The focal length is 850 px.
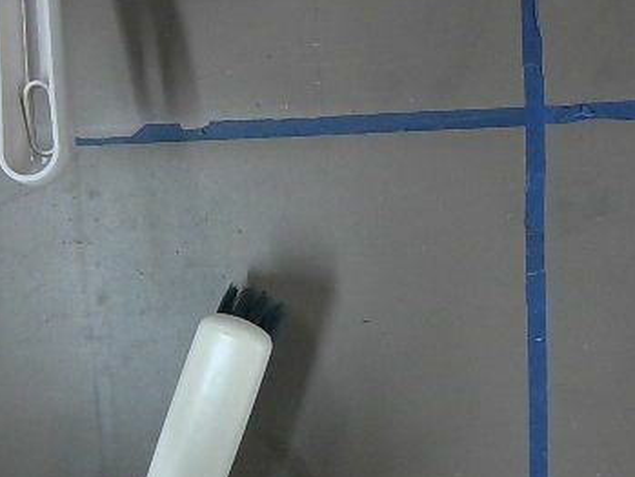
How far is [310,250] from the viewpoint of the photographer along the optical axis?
0.467m

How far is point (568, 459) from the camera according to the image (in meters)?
0.472

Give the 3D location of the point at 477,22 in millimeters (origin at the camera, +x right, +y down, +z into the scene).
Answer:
(83, -112, 435)

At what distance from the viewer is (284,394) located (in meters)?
0.484

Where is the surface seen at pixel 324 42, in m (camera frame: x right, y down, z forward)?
(0.004, -0.104, 0.446)

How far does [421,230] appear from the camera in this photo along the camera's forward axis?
458mm

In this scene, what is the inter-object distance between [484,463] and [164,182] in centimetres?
23.8

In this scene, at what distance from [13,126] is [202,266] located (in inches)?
5.22

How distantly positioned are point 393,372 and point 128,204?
0.175 m

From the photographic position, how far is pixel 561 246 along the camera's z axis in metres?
0.451

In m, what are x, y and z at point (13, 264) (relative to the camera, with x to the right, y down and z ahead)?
(-0.173, 0.015, 0.488)

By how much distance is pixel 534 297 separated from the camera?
458mm

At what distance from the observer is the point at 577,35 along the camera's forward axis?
0.431 metres

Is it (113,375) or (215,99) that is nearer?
(215,99)

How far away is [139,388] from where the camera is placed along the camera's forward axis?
492 millimetres

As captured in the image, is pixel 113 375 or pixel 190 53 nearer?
pixel 190 53

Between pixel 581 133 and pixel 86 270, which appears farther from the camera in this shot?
pixel 86 270

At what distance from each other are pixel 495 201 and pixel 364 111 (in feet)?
0.278

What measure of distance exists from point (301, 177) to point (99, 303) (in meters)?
0.137

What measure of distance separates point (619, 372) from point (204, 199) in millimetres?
246

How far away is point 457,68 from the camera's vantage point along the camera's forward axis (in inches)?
17.34
